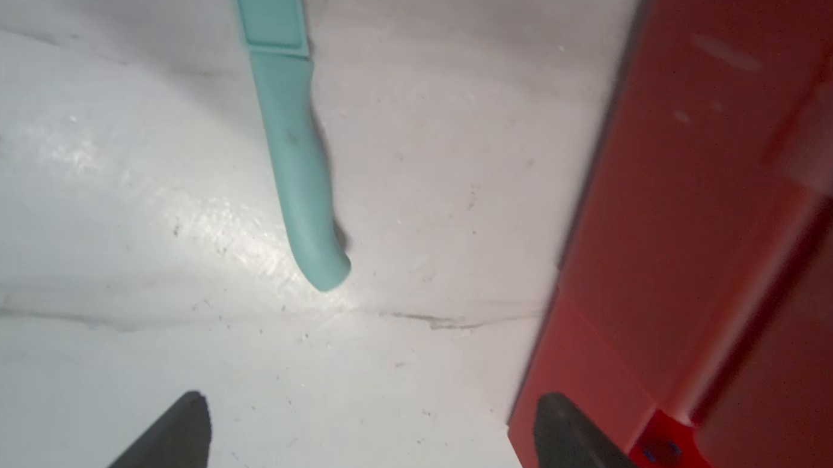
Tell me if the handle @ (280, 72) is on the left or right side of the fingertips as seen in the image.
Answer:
Left.
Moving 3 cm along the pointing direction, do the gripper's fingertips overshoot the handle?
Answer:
No.
